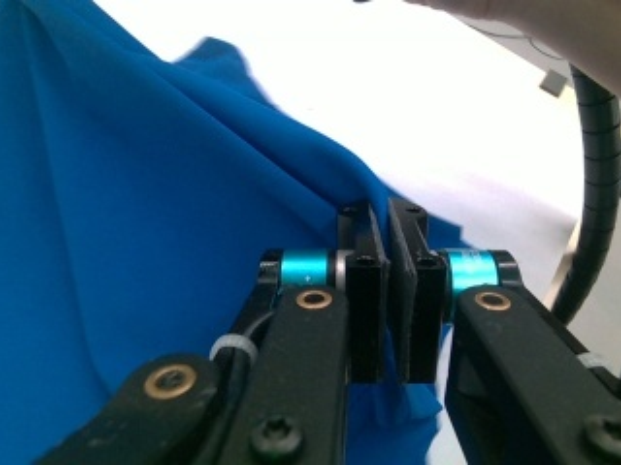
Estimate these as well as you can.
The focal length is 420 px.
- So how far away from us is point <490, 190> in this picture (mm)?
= 250
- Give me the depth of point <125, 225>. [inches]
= 6.8
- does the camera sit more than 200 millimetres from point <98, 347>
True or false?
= False
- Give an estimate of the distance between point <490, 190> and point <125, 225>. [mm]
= 200
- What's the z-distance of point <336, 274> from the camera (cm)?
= 8.7
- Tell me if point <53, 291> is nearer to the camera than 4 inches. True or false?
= False
